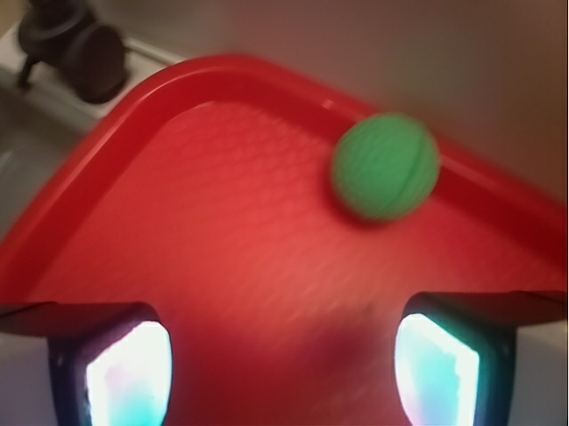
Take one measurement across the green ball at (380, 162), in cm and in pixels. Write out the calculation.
True size ~ 4.0 cm
Endpoints: (348, 130), (421, 202)
Size in the image = sqrt((421 - 348)**2 + (202 - 130)**2) = 103 px
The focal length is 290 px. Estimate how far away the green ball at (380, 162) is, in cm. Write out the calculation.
Distance = focal length * true size / size in the image = 290 * 4.0 / 103 = 11.3 cm
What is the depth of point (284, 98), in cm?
14.6
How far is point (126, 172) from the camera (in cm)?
14.3
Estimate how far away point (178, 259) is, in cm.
12.9
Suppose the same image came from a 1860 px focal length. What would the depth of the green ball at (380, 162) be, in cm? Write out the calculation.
Distance = focal length * true size / size in the image = 1860 * 4.0 / 103 = 72.2 cm
